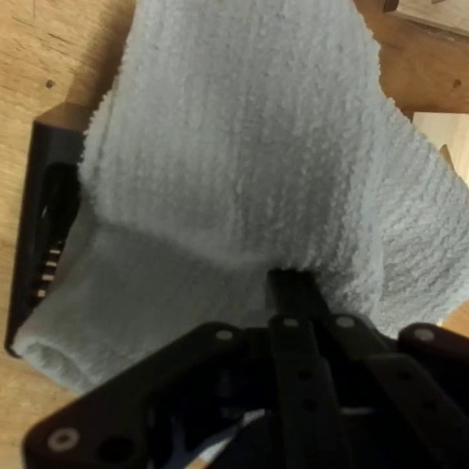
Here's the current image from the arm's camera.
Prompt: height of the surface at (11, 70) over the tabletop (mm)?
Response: 0 millimetres

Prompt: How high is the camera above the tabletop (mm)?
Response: 281 millimetres

